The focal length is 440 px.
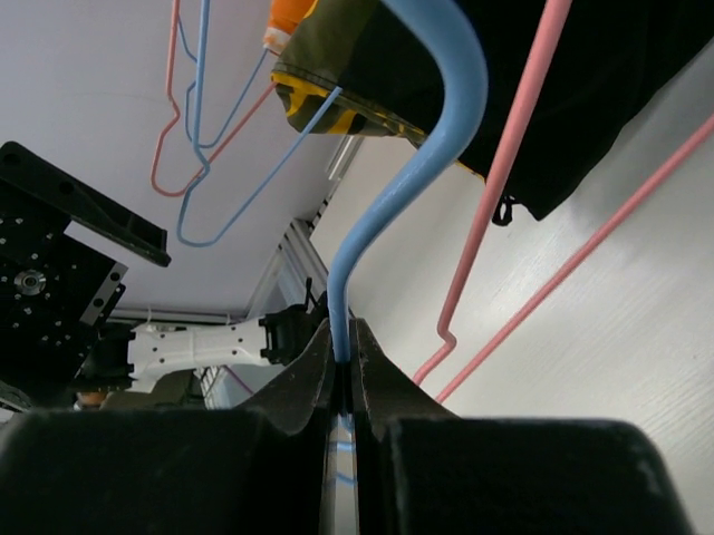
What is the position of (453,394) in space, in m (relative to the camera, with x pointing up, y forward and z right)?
(-0.158, 0.562, 0.124)

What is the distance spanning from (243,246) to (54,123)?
0.399m

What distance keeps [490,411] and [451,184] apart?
0.992 ft

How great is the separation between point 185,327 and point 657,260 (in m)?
0.884

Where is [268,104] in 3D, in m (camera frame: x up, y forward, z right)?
(0.279, 0.726, -0.148)

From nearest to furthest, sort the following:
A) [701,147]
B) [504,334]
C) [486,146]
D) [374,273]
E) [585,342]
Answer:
[486,146] < [701,147] < [585,342] < [504,334] < [374,273]

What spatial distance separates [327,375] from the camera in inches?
3.83

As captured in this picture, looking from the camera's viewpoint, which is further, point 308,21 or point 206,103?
point 206,103

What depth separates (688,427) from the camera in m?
0.368

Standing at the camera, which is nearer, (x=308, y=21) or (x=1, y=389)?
(x=1, y=389)

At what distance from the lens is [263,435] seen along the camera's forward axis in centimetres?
3.4

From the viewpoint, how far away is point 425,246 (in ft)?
2.067

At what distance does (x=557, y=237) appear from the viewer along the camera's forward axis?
47.8 cm

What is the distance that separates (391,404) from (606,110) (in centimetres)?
32.4

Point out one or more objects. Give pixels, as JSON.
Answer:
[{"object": "bare blue hanger", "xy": [466, 78]}, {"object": "bare pink hanger", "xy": [521, 113]}]

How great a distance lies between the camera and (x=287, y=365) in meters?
0.663

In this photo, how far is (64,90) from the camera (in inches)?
23.67

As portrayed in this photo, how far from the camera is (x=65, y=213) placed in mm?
264
